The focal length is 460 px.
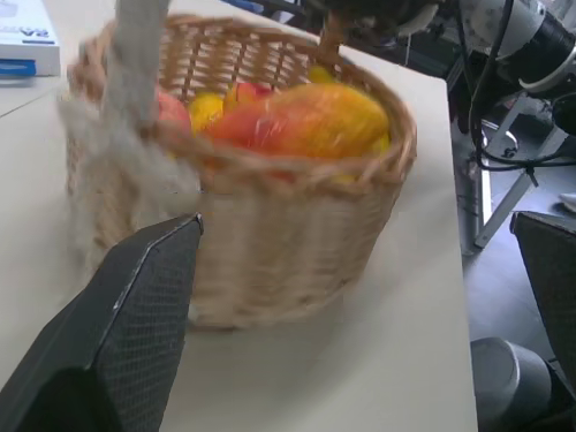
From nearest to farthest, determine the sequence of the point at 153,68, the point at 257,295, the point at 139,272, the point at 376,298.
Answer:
1. the point at 139,272
2. the point at 153,68
3. the point at 257,295
4. the point at 376,298

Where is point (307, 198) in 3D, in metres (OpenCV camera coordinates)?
(0.007, -0.007, 0.173)

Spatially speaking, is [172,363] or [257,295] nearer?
[172,363]

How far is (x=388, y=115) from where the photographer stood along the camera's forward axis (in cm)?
26.4

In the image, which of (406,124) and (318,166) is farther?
(406,124)

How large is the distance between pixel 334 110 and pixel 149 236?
18.2cm

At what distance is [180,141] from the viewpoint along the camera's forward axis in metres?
0.157

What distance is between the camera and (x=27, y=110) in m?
0.365

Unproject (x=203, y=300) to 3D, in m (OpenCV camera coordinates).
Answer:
(-0.038, 0.038, 0.210)

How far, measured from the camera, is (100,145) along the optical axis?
0.157 meters

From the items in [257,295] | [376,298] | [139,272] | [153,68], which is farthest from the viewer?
[376,298]

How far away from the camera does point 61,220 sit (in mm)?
289

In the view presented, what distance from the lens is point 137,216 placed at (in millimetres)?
169

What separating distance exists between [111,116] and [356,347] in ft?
0.618

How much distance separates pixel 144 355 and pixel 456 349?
26.4cm

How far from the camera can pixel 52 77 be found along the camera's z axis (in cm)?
42.4

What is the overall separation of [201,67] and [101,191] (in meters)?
0.173

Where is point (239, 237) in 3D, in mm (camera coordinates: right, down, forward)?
(-19, 8, 181)

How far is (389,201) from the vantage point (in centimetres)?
21.7

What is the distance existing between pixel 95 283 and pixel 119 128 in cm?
9.7

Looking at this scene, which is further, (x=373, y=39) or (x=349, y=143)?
(x=373, y=39)

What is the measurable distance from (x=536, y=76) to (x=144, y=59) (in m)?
0.377

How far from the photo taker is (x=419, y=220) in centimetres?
38.4
